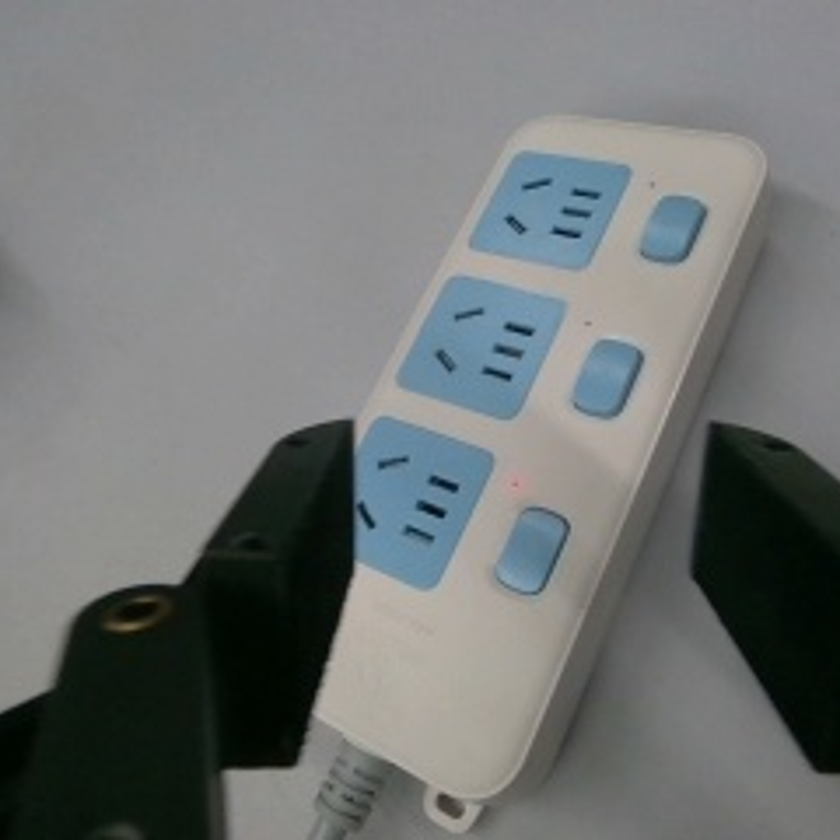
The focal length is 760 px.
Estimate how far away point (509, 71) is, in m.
0.265
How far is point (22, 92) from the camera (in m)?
0.376
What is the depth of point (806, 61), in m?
0.225
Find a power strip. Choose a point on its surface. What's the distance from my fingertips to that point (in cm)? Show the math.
Where the fingertips would meet: pixel (510, 464), depth ≈ 11.2 cm
Power strip: pixel (526, 418), depth ≈ 17.2 cm
Ahead = object depth − fingertip depth = 17.2 − 11.2 = 6.0 cm
Right of the fingertips ≈ 0.8 cm
Down from the fingertips ≈ -0.7 cm
Total distance = √(ahead² + right² + down²) = √(6.0² + 0.8² + (-0.7)²) = 6.1 cm
